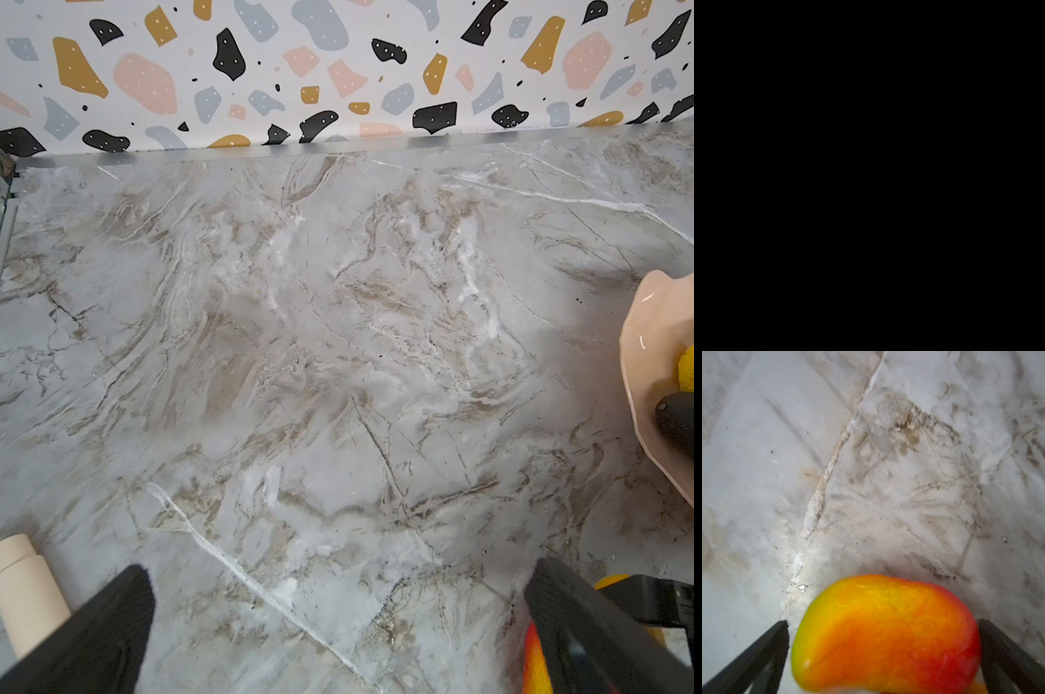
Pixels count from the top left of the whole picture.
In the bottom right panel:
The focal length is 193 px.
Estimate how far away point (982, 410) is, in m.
0.12
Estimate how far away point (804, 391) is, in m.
0.13
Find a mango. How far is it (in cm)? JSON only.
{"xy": [887, 636], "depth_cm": 7.5}
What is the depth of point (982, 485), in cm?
12.0
